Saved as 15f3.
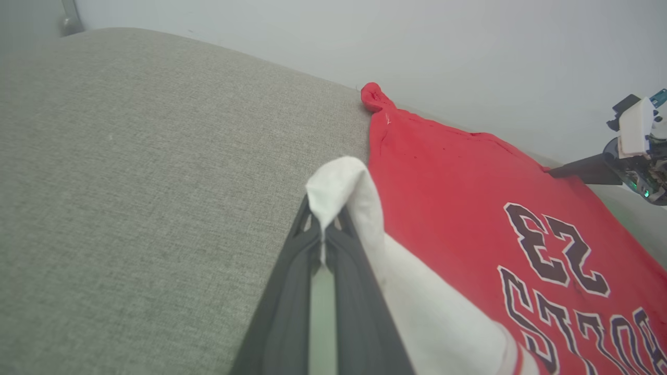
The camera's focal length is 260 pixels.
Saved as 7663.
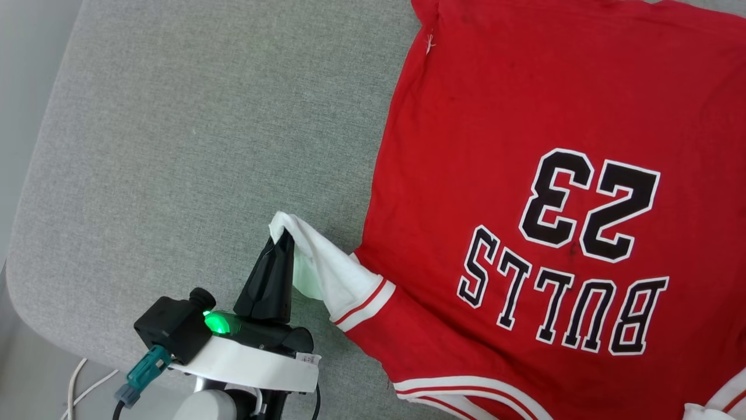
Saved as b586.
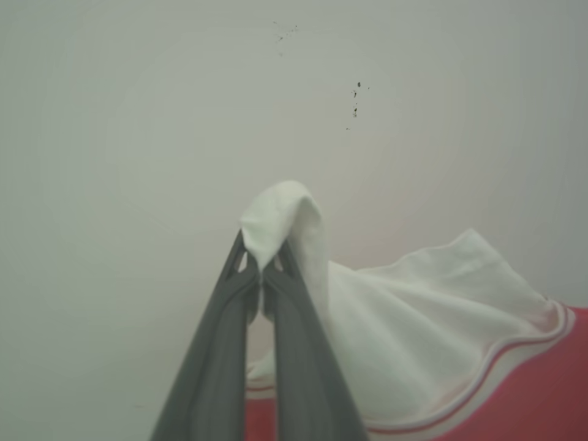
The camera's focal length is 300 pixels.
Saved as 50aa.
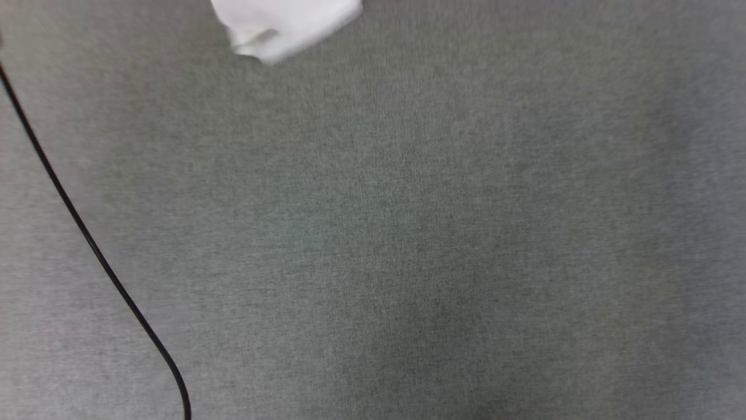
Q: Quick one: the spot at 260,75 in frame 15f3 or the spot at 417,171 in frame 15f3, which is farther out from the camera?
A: The spot at 260,75 in frame 15f3.
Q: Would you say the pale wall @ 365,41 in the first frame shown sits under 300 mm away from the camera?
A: Nope.
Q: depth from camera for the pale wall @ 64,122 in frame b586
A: 281 mm.
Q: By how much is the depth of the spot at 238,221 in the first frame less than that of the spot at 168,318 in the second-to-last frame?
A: 163 mm.
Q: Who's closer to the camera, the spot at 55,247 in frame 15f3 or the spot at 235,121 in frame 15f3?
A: The spot at 55,247 in frame 15f3.
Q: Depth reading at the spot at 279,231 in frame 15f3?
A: 167 mm.
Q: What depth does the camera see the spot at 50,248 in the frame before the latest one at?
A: 293 mm.
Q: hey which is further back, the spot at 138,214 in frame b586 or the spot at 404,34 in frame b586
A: The spot at 404,34 in frame b586.
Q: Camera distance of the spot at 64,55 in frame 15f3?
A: 254 mm.
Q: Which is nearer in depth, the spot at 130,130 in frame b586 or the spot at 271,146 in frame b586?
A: The spot at 130,130 in frame b586.
